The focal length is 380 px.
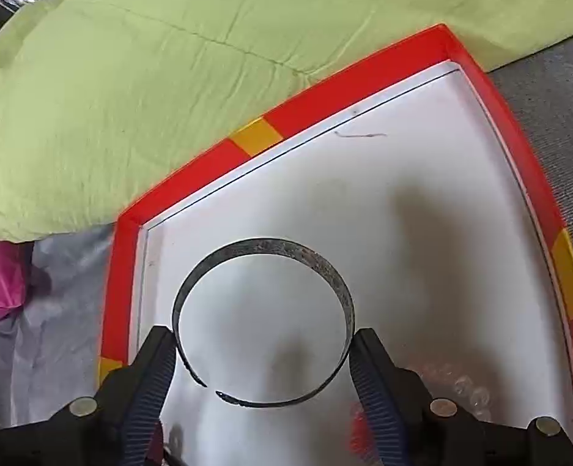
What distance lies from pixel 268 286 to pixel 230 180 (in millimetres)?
83

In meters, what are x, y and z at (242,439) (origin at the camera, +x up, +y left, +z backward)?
(-0.103, 0.020, -0.167)

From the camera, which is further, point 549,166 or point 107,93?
point 107,93

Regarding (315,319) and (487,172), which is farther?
(315,319)

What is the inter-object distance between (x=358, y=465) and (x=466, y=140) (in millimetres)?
146

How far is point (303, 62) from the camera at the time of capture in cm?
17.6

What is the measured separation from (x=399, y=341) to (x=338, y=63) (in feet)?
0.439

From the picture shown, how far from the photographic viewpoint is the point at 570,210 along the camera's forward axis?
11.9 cm

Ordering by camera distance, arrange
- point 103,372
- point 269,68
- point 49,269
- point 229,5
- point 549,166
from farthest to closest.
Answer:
point 49,269
point 103,372
point 269,68
point 229,5
point 549,166

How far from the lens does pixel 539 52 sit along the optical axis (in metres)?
0.148

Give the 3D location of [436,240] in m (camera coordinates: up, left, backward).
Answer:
(-0.003, -0.062, -0.147)

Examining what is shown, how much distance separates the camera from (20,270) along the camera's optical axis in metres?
0.407

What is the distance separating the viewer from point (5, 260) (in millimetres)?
395

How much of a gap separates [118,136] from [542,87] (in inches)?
9.49

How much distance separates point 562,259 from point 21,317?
663mm

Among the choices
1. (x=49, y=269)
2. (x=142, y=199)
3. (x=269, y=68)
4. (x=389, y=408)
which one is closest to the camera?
(x=389, y=408)

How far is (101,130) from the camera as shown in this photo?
20.9 cm

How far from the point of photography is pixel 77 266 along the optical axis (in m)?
0.413

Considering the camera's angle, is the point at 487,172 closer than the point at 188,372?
Yes

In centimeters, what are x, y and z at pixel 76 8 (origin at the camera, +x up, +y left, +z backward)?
(14.8, 13.4, -18.5)

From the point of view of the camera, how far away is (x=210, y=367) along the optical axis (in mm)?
199

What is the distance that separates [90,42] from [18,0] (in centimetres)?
75.5

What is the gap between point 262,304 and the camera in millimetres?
192
